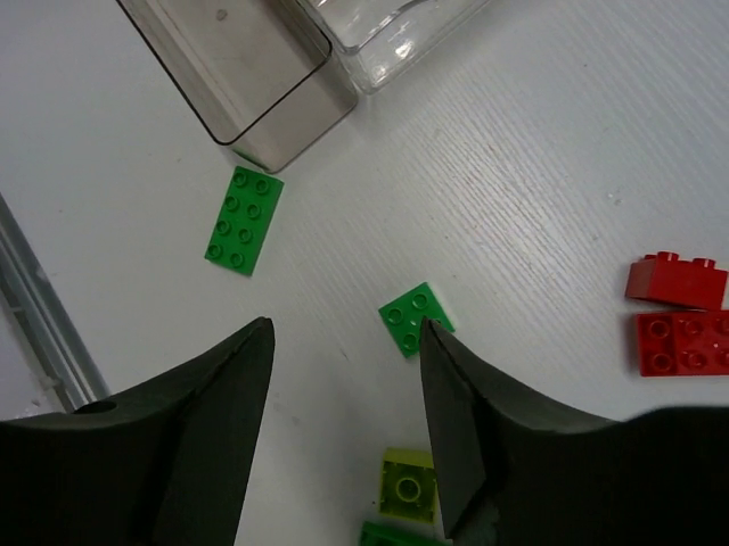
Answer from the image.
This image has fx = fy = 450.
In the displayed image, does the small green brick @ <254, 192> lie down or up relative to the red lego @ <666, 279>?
up
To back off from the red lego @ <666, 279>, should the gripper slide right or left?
left
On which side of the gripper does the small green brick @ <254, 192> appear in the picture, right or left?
left
